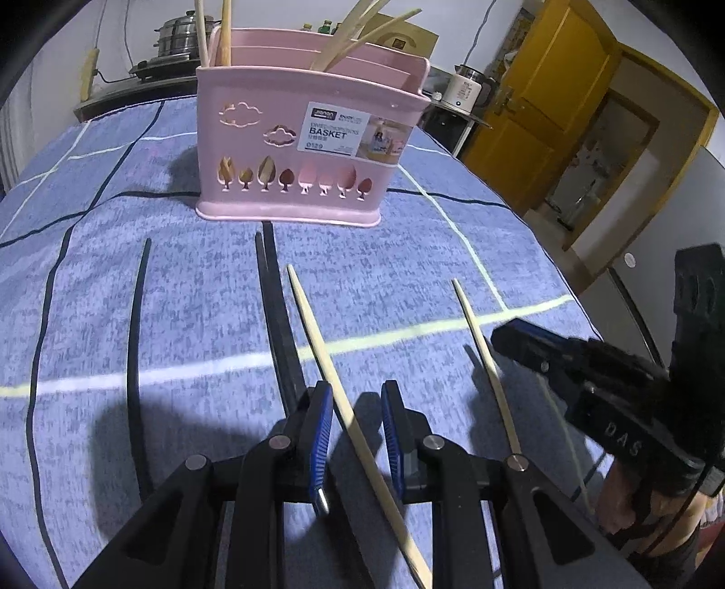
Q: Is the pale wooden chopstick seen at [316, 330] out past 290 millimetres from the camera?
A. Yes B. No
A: B
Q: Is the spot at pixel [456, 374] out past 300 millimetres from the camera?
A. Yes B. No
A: B
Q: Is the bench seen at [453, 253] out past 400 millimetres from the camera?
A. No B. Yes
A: A
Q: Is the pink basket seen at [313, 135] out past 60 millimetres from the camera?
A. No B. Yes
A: B
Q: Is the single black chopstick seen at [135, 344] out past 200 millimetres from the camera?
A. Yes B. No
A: B
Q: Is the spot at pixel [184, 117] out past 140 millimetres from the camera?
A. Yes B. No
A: A
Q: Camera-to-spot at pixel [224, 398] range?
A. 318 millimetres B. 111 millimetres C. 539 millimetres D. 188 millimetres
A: B
